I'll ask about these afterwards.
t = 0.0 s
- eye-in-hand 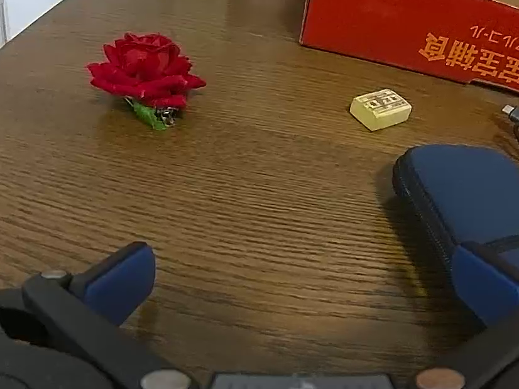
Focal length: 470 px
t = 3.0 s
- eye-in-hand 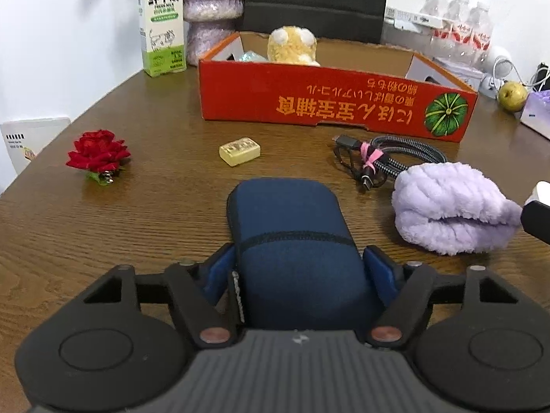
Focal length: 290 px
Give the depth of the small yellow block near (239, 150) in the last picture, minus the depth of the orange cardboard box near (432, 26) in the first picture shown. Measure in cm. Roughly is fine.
-6 cm
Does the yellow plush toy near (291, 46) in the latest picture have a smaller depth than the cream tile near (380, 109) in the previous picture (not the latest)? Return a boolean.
False
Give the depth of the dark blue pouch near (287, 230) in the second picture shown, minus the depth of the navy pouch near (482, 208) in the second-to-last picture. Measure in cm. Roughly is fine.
-4 cm
